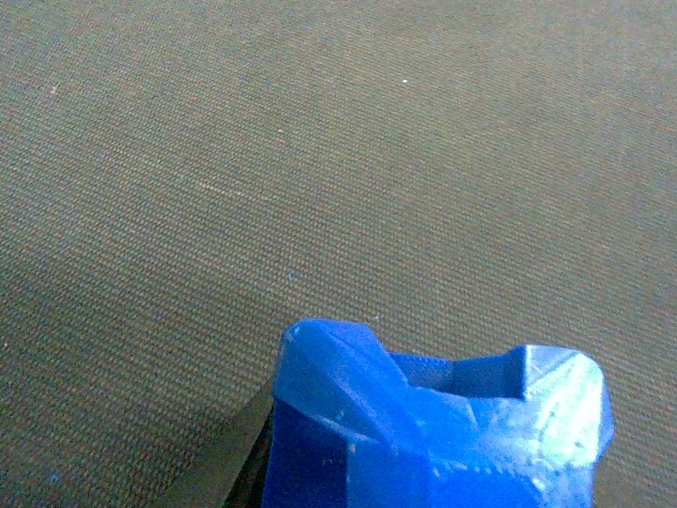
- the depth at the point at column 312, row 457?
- Roughly 71 millimeters
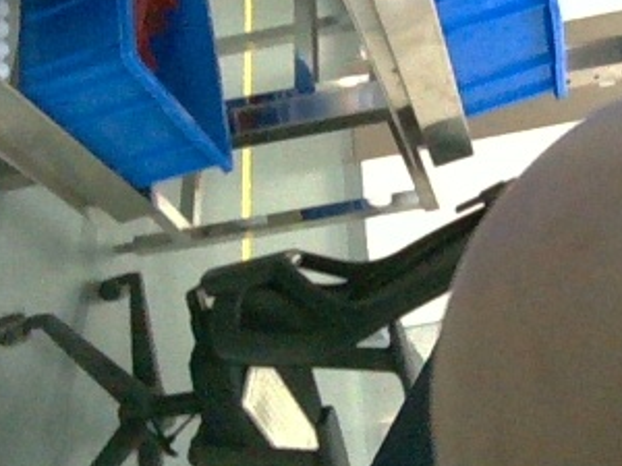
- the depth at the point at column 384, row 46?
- Roughly 1051 millimeters
